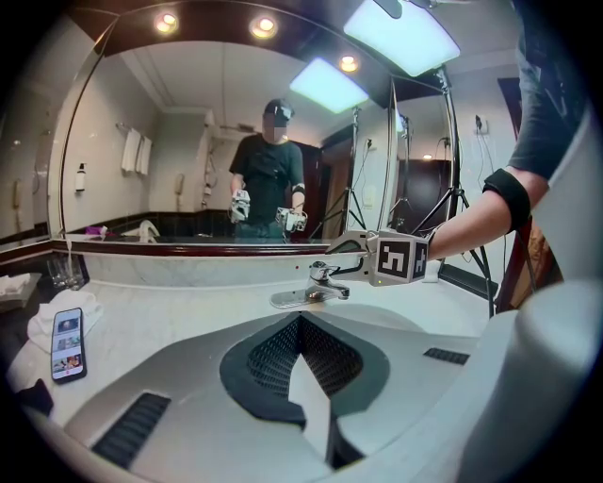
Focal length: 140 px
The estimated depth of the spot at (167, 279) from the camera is 32 centimeters.
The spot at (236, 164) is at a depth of 88 centimeters.
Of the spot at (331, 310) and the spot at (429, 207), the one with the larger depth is the spot at (429, 207).
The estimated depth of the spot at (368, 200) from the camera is 100 centimeters.
